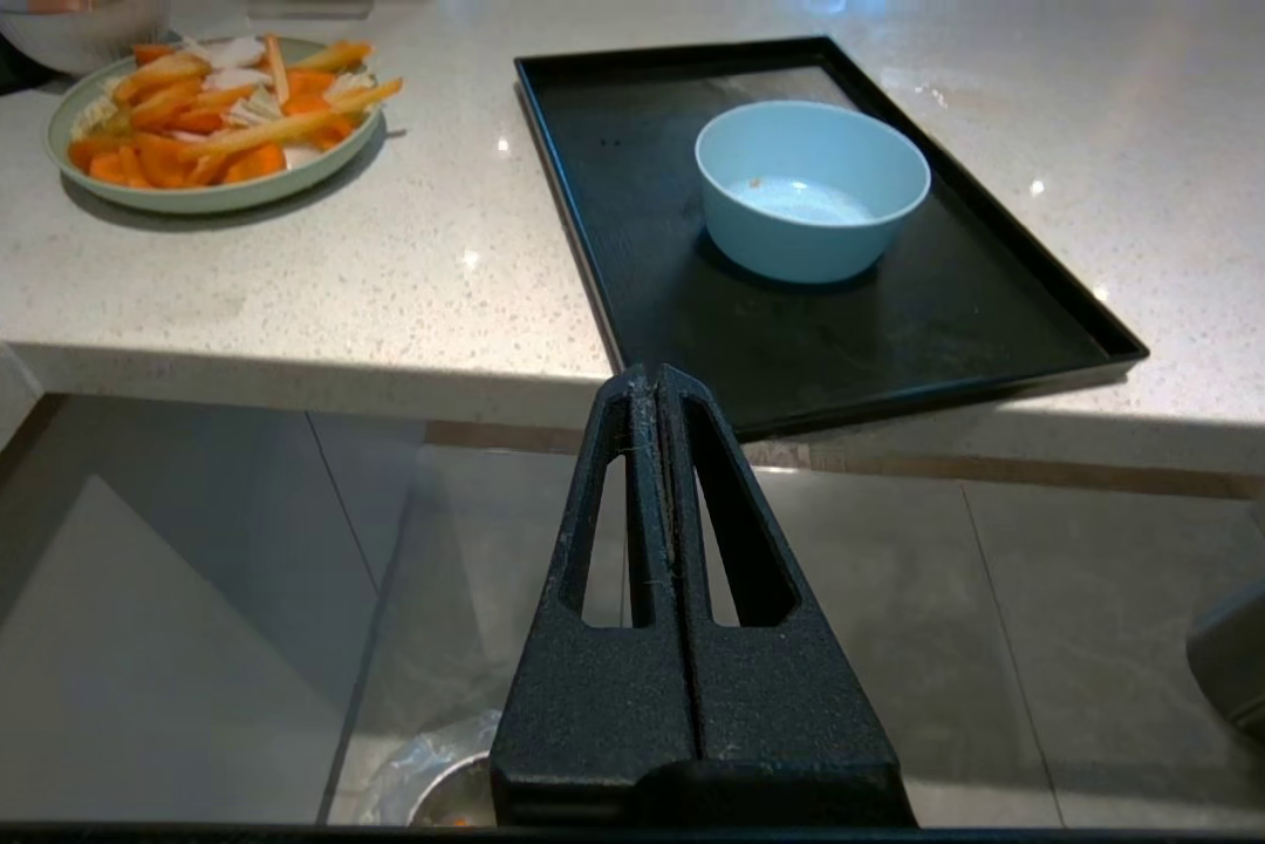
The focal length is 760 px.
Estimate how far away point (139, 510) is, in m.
0.512
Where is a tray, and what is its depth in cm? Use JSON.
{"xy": [968, 324], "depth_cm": 38.7}
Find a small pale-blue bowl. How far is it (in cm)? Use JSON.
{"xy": [812, 171], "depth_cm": 44.4}
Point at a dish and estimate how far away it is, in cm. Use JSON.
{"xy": [265, 148], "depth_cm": 43.6}
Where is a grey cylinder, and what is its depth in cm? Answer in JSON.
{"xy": [1259, 648], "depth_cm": 103.8}
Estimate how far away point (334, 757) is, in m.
0.952
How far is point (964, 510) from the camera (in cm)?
132.5
